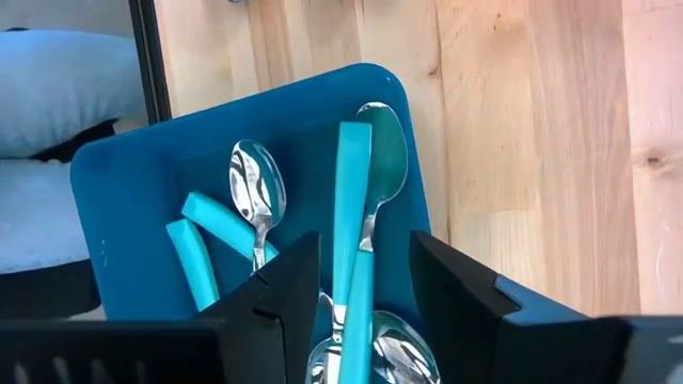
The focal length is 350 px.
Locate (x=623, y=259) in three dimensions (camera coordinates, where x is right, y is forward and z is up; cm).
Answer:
(15.2, 18.5, -3.7)

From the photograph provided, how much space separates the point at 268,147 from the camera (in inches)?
9.08

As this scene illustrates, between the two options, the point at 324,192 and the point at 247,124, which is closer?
the point at 247,124

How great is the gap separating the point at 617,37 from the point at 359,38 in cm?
13.4

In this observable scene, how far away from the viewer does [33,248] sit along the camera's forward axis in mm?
575

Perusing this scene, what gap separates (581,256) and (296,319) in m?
0.188

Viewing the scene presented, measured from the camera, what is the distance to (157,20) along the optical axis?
0.244 meters

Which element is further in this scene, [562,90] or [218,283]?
[218,283]

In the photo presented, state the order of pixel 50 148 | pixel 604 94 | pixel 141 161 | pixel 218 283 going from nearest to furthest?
pixel 604 94, pixel 141 161, pixel 218 283, pixel 50 148

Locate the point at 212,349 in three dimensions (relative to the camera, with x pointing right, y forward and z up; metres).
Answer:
(-0.013, 0.034, -0.016)

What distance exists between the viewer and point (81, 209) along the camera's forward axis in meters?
0.189

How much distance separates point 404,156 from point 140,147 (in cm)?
15.3

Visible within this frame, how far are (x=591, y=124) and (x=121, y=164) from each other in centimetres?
26.7

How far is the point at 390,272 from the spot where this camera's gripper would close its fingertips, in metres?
0.113

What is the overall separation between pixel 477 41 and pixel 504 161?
2.69 inches

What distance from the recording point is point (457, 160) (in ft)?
0.660

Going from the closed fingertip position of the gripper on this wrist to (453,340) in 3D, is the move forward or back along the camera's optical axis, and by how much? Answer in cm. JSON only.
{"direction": "back", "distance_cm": 3.1}

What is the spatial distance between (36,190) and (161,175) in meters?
0.494

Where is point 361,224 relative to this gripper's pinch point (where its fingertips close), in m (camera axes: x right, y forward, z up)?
(0.002, 0.094, -0.001)

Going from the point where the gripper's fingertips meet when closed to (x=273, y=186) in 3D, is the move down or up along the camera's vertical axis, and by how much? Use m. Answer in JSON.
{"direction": "up", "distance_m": 0.021}

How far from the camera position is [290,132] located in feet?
0.734

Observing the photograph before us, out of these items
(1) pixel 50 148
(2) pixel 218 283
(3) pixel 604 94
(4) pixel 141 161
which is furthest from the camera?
(1) pixel 50 148

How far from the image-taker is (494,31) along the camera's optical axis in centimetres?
18.8

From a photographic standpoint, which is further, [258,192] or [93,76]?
[93,76]

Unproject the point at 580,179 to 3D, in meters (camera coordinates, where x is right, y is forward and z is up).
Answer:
(0.129, 0.186, 0.006)

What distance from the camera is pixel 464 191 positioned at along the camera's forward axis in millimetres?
202

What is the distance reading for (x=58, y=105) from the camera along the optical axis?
594 mm
